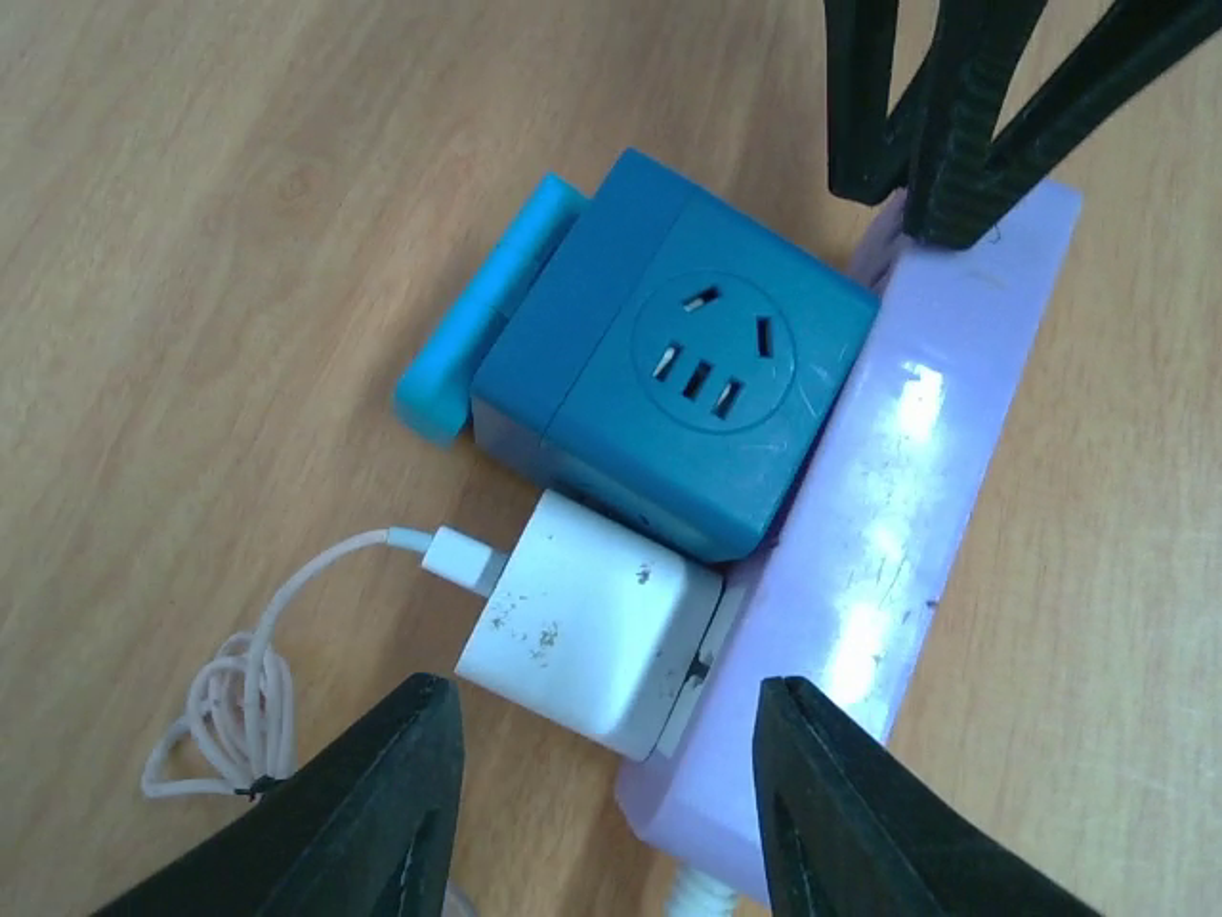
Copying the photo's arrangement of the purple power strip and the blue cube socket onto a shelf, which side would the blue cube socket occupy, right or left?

left

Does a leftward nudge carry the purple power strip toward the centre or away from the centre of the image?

toward the centre

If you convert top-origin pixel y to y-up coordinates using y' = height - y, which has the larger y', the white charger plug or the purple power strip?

the purple power strip

